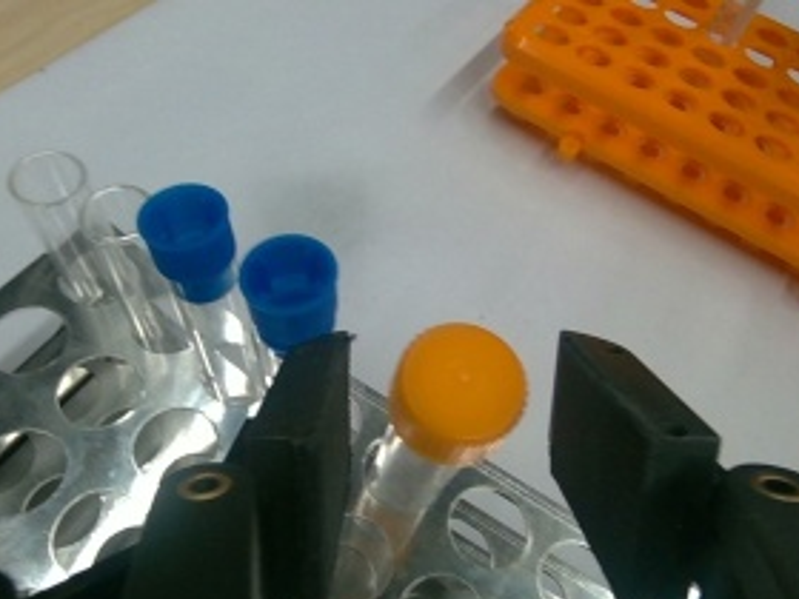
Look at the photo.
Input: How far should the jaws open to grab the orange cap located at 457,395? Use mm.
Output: 19 mm
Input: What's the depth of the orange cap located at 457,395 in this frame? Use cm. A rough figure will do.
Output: 9 cm
